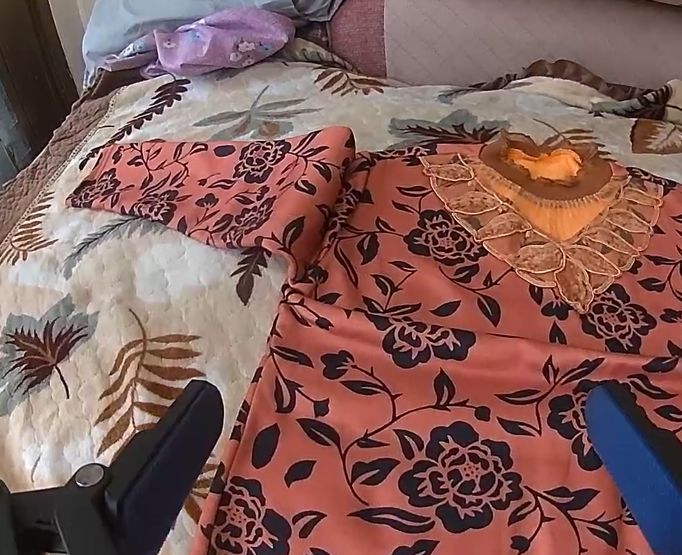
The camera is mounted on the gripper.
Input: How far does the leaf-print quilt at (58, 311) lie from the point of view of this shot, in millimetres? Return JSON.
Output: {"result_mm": 358}
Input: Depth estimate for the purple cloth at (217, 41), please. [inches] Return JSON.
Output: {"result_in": 21.7}
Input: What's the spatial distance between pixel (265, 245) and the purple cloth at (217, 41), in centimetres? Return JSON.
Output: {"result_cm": 41.8}
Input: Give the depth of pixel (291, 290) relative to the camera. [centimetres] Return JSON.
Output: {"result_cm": 33.6}
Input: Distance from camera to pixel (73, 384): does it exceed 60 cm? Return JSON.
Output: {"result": false}
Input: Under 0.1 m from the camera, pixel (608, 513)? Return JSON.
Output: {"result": false}
